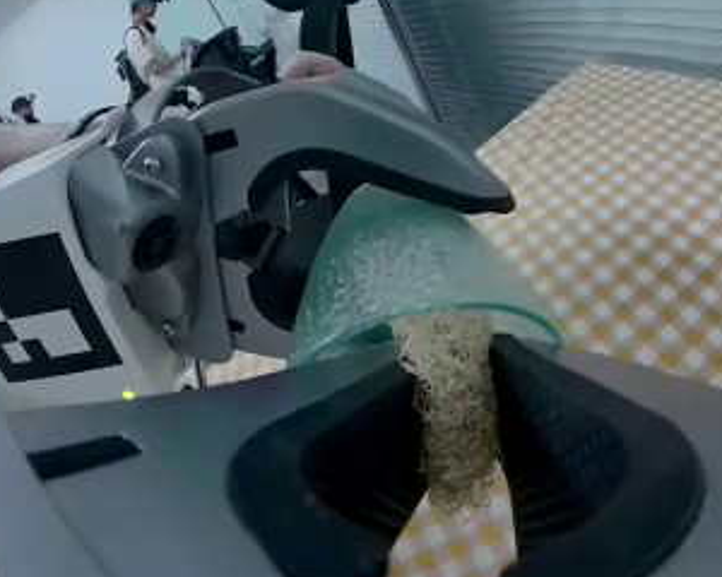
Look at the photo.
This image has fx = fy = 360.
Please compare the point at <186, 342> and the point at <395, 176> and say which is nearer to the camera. the point at <395, 176>
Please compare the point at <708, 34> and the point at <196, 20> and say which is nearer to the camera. the point at <708, 34>
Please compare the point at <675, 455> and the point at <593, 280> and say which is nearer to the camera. the point at <675, 455>
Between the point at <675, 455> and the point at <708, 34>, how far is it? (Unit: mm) 462 mm
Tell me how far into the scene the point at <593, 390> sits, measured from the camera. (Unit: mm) 68 mm
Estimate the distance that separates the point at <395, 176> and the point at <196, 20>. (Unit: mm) 4245 mm
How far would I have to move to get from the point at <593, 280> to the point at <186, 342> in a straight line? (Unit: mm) 239 mm
